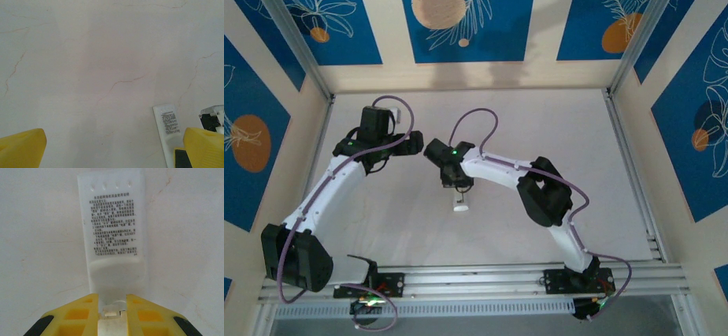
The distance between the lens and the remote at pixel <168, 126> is 282 millimetres.
